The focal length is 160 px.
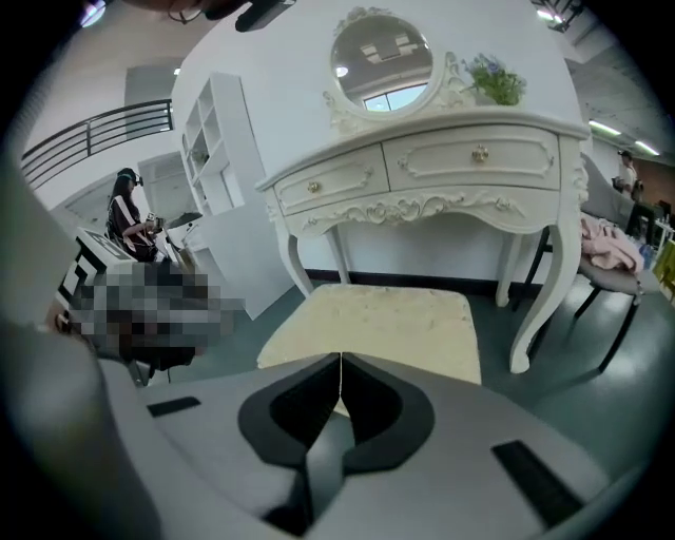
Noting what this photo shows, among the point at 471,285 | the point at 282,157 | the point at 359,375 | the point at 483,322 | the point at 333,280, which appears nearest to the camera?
the point at 359,375

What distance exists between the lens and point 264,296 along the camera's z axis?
48.55 inches

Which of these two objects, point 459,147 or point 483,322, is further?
point 483,322

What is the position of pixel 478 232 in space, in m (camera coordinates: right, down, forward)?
(0.665, -0.192, 0.599)

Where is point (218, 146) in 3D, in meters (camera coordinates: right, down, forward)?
(-0.897, -0.953, 0.831)

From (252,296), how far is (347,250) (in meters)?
0.811

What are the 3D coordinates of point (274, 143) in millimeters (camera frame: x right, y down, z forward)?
(-435, -882, 867)

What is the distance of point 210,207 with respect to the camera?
1304 mm

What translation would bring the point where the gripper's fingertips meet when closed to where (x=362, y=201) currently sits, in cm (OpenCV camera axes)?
(7.1, -24.4, 29.7)

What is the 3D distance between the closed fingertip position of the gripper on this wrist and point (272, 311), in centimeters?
129.5

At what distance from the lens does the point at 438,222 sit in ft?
2.247

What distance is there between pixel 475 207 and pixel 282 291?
1.398 metres

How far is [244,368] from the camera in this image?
86.5 cm

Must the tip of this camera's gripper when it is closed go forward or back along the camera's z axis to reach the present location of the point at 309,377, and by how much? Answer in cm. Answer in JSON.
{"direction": "back", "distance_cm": 3.3}

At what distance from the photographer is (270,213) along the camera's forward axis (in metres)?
0.599

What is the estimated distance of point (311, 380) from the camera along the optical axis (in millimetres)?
74

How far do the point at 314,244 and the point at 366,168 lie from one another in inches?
35.32

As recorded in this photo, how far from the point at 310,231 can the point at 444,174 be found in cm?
41.8

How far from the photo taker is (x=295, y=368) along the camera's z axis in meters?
0.082

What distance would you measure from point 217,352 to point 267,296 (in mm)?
628

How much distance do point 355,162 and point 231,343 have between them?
142.3 cm

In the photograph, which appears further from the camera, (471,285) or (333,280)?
(333,280)

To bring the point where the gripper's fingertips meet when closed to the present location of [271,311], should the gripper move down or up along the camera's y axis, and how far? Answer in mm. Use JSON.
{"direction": "down", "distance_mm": 272}

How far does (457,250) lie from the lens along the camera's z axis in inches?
27.56

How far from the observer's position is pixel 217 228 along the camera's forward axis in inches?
34.30

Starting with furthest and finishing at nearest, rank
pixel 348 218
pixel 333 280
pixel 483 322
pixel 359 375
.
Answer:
pixel 333 280, pixel 483 322, pixel 348 218, pixel 359 375

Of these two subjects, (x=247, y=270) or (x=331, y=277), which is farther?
(x=331, y=277)
